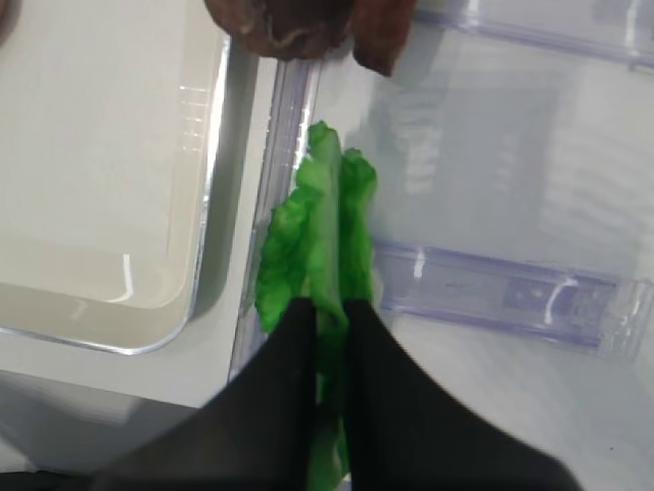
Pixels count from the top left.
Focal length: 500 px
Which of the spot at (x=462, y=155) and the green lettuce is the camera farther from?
The spot at (x=462, y=155).
